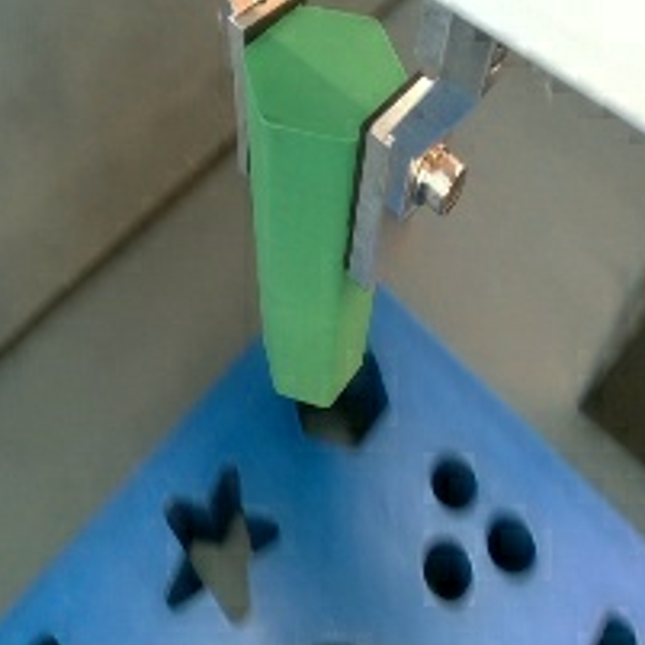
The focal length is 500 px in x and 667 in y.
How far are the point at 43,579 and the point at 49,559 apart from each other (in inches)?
2.22

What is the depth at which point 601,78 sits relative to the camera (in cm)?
6.9

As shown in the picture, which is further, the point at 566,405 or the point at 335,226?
the point at 566,405

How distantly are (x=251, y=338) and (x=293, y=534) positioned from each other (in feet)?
0.367

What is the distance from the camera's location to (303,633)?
0.181m

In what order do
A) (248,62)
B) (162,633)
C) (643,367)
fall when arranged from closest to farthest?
(248,62) → (162,633) → (643,367)

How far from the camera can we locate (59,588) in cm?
18.3

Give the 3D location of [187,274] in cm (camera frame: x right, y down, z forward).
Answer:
(-8.4, -2.2, 30.6)

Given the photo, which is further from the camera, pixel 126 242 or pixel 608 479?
pixel 126 242

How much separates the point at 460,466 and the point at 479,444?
0.035 ft

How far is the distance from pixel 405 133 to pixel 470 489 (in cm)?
13.8

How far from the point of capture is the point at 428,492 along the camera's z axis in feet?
0.673

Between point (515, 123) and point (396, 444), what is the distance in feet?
0.806

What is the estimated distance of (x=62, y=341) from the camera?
0.283 m

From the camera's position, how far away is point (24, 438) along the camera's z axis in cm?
25.7

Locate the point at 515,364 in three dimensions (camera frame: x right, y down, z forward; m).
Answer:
(0.107, 0.017, 0.290)

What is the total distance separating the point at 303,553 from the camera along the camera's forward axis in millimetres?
193

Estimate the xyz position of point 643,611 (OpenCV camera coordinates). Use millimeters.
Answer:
(115, 78, 190)

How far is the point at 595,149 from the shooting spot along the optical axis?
0.366 meters

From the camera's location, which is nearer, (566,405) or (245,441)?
(245,441)

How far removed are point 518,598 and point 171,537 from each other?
130 mm

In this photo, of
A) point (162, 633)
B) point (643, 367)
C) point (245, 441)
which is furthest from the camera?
point (643, 367)

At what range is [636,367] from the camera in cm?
24.3
